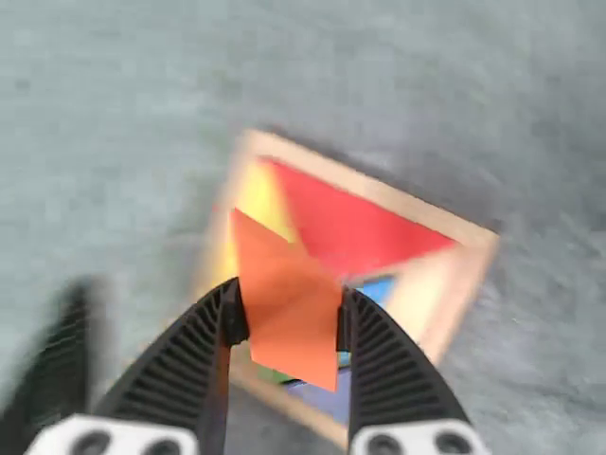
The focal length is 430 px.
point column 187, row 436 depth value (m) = 0.076
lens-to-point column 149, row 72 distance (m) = 0.237
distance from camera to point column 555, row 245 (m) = 0.188
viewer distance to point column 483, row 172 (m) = 0.194
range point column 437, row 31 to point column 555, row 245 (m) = 0.109
